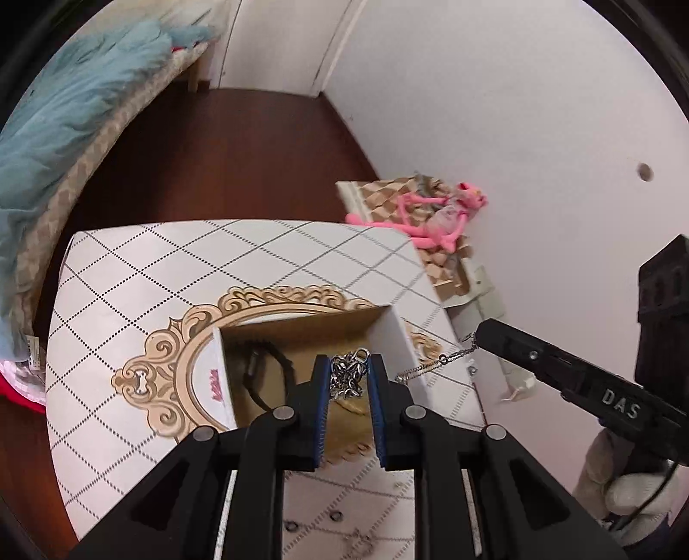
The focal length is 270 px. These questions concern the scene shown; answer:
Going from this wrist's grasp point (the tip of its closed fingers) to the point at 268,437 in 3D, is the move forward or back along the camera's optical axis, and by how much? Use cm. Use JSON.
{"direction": "back", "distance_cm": 6.3}

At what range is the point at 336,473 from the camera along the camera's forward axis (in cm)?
22.8

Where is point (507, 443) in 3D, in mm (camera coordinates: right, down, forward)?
(48, 45, 59)

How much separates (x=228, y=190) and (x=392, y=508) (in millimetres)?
1136

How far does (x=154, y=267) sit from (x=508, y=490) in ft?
1.18

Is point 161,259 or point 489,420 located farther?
point 489,420

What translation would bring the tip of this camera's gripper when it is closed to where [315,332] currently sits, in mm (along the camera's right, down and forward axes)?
(-32, 6, 139)

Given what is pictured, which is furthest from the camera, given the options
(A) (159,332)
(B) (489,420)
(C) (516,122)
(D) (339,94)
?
(D) (339,94)

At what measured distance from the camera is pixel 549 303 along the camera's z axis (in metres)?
0.57

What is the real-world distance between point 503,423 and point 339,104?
6.846 ft

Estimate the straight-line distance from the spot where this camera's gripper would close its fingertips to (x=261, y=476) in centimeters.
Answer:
8.2

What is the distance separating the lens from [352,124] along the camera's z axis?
4.748 ft

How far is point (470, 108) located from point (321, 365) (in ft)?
3.29

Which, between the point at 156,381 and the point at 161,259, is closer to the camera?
the point at 156,381

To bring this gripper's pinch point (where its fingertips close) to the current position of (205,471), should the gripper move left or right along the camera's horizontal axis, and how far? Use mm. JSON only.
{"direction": "left", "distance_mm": 38}

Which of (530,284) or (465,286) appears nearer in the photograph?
(530,284)

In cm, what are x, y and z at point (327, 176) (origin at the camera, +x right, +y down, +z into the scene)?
(-10.0, -58.6, 124.3)

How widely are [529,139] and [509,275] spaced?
424 mm

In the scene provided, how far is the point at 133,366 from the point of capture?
0.20m

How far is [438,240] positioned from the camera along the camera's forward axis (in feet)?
2.56

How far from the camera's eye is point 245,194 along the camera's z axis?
98.4 centimetres

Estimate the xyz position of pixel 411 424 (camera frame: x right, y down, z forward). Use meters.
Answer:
(0.020, 0.041, 0.074)

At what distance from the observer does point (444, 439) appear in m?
0.07

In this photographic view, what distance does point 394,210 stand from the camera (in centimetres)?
86.1

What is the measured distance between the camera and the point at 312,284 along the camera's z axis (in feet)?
1.10

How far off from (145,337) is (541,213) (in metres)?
0.87

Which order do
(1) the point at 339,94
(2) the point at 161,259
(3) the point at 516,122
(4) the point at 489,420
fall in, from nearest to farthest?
(2) the point at 161,259 → (3) the point at 516,122 → (4) the point at 489,420 → (1) the point at 339,94
